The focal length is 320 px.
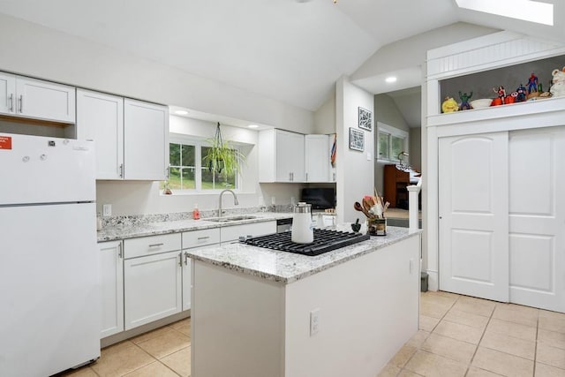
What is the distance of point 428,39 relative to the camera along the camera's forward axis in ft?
13.0

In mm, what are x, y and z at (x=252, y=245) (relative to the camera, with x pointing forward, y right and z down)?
(1977, -191, 360)

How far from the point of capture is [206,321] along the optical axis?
1.70 metres

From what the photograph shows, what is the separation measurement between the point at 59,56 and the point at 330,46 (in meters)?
2.95

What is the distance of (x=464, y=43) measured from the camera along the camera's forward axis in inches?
145

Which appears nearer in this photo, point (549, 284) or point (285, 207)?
point (549, 284)

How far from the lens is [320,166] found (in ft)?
16.7

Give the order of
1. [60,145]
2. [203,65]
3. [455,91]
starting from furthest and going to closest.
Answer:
[455,91]
[203,65]
[60,145]

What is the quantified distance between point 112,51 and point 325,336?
9.56ft

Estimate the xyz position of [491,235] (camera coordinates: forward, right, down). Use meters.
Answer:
(3.57, 2.36, 0.53)

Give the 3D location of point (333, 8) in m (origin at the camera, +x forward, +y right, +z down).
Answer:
(3.51, 0.56, -2.00)

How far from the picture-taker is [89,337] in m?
2.27

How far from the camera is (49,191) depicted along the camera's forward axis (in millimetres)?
2094

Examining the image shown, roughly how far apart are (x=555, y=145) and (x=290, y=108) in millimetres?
3226

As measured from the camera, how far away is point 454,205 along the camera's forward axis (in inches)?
150

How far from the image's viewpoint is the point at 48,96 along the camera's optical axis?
2.45 m

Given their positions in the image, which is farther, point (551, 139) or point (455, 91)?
point (455, 91)

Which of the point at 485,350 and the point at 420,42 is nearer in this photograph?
the point at 485,350

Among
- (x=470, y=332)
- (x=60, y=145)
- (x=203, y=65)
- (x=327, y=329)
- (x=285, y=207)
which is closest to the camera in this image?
(x=327, y=329)

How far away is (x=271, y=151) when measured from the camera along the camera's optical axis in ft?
15.3

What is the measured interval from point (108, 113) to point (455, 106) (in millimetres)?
3763

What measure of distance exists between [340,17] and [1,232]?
3.72 metres

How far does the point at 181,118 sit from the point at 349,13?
91.7 inches
